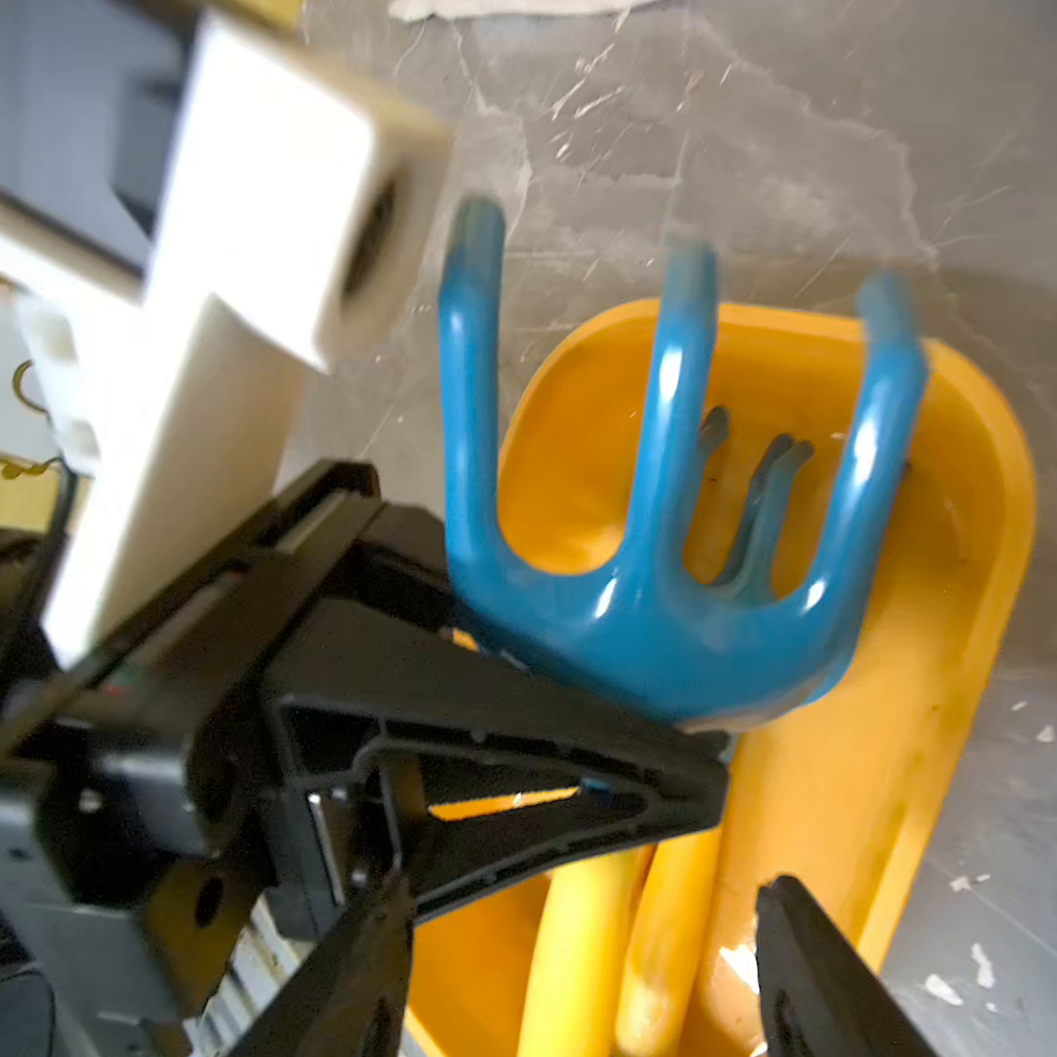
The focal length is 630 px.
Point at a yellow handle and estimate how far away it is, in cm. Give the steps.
Position in the image: (574, 977)
Edge pixels: (530, 970), (619, 985)
Span in pixels = sqrt((619 - 530)**2 + (985 - 970)**2) = 90 px
Physical span ~ 2.6 cm
Depth = focal length * physical span / span in pixels = 630 * 2.6 / 90 = 18.2 cm
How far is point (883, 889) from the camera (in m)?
0.148
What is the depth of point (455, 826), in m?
0.130
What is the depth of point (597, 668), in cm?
11.7
